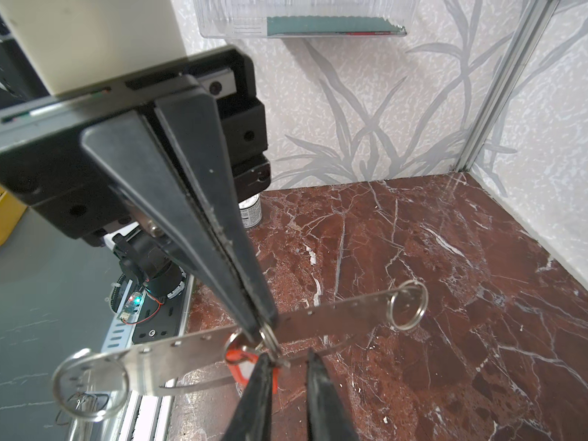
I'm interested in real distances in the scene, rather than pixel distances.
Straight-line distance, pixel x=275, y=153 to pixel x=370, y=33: 33.1 centimetres.
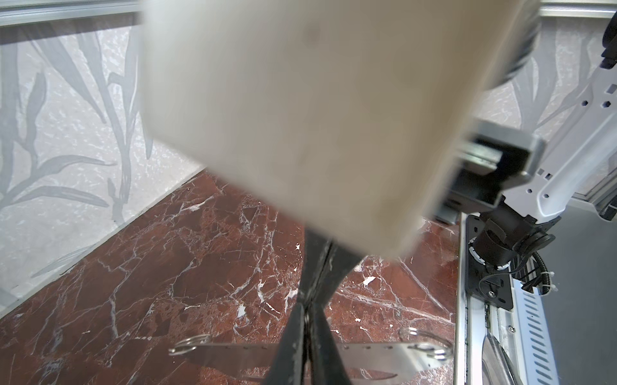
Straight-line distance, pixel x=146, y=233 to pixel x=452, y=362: 64.4 centimetres.
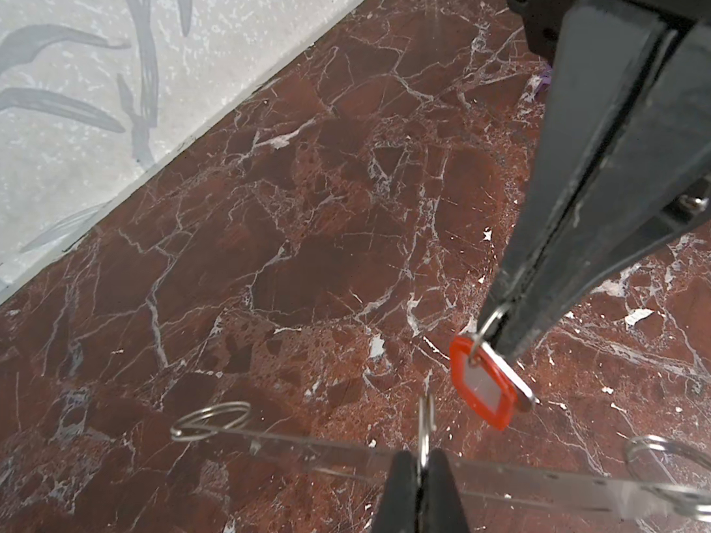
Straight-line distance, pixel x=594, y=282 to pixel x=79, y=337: 52.0 centimetres.
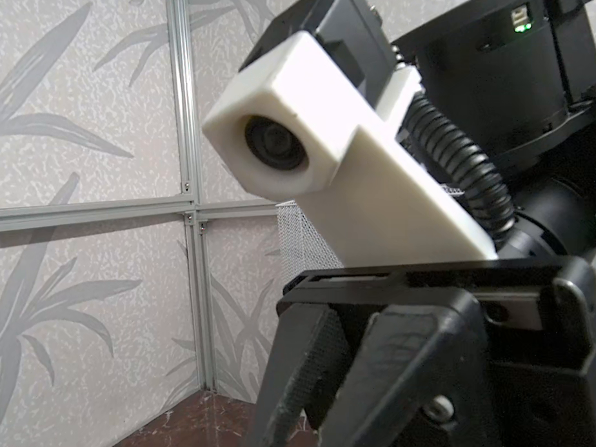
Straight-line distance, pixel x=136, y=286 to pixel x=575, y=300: 79.3 centimetres.
